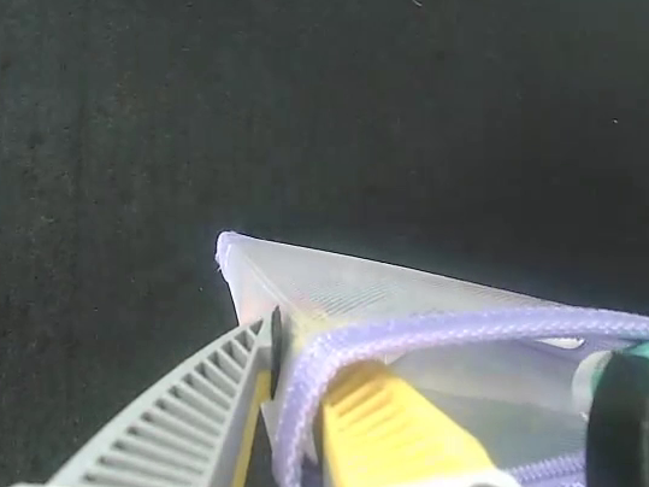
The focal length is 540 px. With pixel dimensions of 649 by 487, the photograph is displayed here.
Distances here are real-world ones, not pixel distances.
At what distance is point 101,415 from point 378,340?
0.249 metres

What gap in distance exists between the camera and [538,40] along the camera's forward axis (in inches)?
14.32

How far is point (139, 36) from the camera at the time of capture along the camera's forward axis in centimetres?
35.8

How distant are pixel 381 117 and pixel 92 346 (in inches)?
8.67

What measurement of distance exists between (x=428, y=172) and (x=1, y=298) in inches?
10.27

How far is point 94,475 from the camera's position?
82mm

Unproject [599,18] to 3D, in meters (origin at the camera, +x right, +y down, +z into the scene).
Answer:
(0.189, -0.154, 0.368)

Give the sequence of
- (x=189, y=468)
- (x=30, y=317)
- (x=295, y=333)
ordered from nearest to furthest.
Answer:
(x=189, y=468)
(x=295, y=333)
(x=30, y=317)

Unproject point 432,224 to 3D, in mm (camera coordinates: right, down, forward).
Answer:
(67, -12, 336)

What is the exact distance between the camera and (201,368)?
4.37 inches

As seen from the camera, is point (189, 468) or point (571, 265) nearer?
point (189, 468)

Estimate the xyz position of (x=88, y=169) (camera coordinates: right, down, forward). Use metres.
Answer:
(-0.143, -0.045, 0.338)

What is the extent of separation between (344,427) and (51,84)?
1.101 ft

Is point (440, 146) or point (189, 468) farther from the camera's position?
point (440, 146)

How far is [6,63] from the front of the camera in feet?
1.153

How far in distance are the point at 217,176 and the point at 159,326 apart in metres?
0.095

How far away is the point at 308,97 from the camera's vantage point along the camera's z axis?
35.1cm

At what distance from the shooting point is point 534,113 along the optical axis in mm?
352

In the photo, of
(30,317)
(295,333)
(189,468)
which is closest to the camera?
(189,468)

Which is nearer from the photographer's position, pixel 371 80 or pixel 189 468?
pixel 189 468

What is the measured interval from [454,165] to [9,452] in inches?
11.93

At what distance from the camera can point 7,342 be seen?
313mm

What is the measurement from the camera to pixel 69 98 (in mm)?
347
